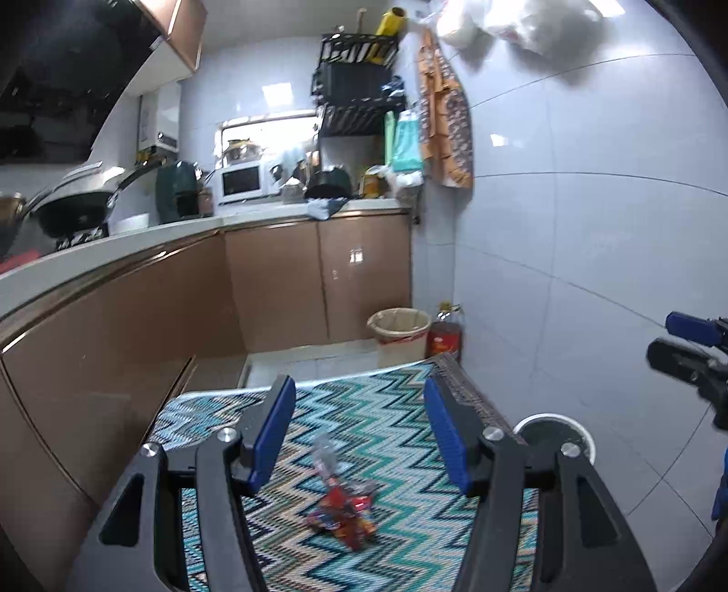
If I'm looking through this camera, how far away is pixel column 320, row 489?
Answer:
30.0 centimeters
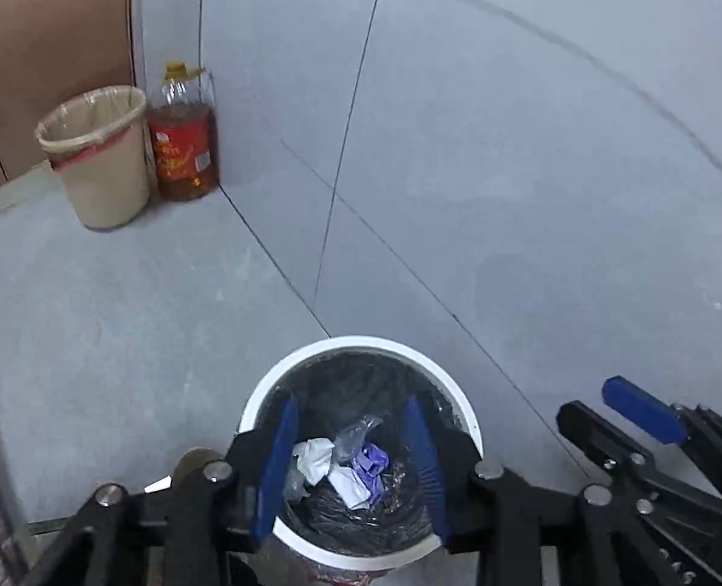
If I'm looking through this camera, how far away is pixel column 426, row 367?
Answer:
41.2 centimeters
